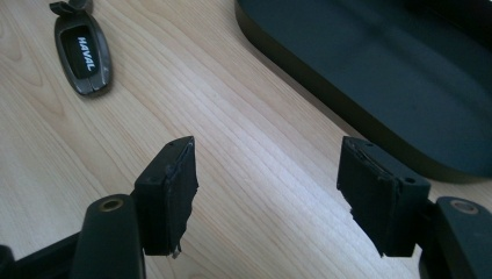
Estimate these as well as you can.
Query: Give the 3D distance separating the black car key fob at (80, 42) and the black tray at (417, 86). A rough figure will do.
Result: Roughly 30 cm in a straight line.
